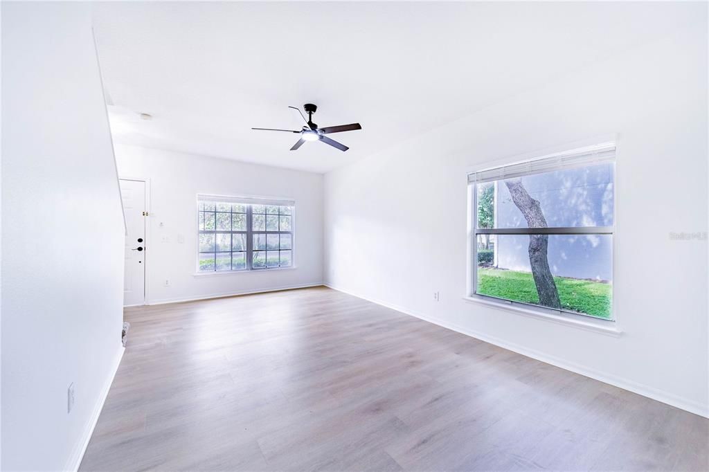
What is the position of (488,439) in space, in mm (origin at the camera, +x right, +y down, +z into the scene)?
(779, 1186, 1669)

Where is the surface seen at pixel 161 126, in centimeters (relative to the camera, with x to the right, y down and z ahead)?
(-250, -141, 371)

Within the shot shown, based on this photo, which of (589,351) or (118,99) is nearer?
(589,351)

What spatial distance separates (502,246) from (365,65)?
232cm

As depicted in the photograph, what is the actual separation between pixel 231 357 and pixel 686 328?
356 cm

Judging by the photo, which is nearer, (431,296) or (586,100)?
(586,100)

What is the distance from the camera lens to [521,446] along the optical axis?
1613mm

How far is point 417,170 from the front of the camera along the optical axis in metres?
4.05

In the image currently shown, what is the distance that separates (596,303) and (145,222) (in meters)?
6.00

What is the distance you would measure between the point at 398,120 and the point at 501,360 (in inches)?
111

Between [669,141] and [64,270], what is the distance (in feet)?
12.2

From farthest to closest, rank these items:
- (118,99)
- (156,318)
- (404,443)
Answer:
1. (156,318)
2. (118,99)
3. (404,443)

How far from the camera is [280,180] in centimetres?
593

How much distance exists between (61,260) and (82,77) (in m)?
1.04

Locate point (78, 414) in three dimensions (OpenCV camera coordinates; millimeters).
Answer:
(-1456, 944, 1514)

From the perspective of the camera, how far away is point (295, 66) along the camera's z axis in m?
2.38

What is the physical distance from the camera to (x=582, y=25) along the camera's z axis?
1.94 meters

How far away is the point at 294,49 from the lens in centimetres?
218

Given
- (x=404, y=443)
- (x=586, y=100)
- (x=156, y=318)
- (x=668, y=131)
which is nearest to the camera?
(x=404, y=443)

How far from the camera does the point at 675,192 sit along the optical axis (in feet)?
6.56

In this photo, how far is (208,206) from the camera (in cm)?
527

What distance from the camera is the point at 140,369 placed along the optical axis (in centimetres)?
248

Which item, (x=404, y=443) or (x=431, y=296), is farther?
(x=431, y=296)
